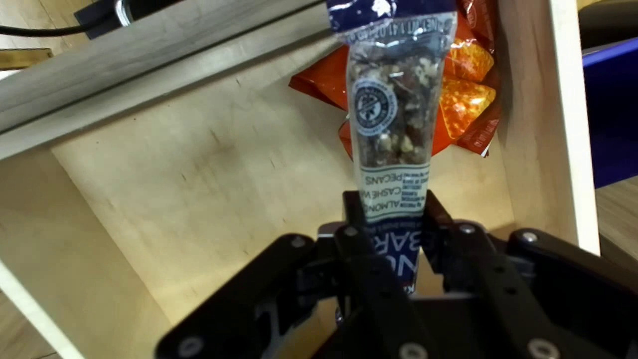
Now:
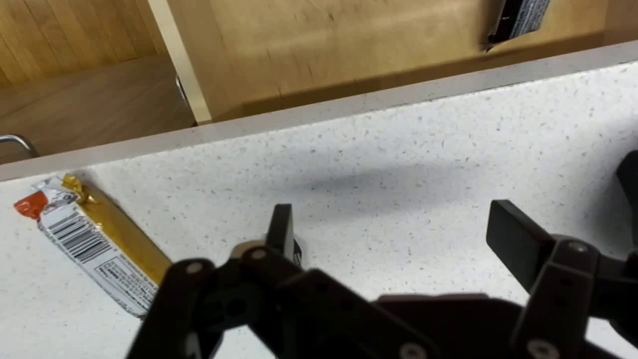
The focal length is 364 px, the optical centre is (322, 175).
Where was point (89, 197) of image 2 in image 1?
out of view
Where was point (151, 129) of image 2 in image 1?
out of view
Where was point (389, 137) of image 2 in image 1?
out of view
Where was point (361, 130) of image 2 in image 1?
out of view
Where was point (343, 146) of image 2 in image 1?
out of view
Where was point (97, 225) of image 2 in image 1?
out of view
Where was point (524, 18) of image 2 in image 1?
hidden
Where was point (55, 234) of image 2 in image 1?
out of view
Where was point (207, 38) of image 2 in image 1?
[120, 308]
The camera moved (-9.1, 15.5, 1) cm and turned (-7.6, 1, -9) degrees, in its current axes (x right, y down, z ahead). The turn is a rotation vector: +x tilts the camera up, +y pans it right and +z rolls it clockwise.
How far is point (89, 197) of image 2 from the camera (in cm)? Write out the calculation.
Match in image 1: out of view, so can't triangulate
Estimated depth ≈ 22.7 cm
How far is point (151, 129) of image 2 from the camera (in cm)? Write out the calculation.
Match in image 1: out of view, so can't triangulate
Estimated depth ≈ 37.2 cm
